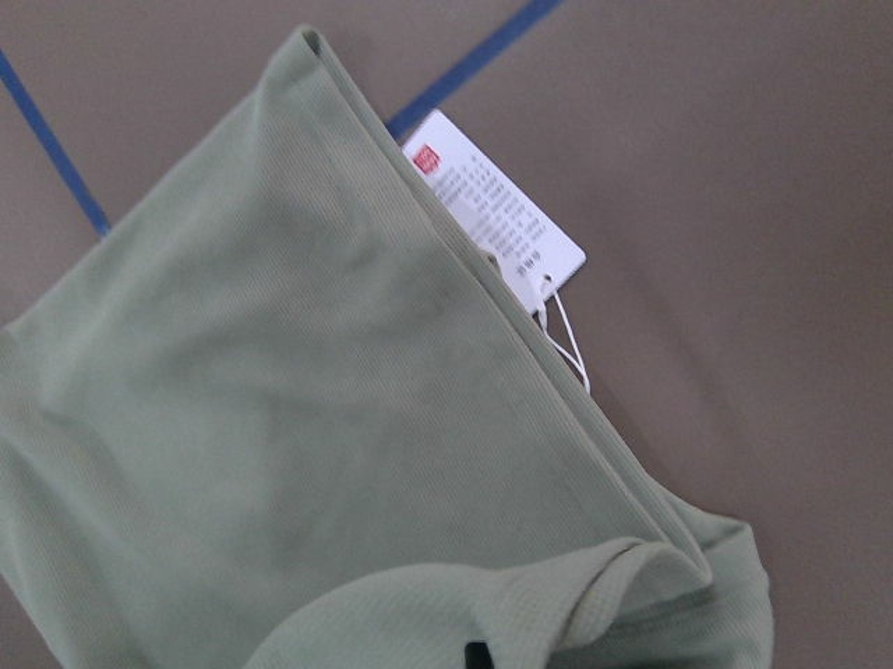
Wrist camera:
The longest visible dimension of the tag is 0.10 m.
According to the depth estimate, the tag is 0.30 m from the camera.
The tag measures 0.03 m across.
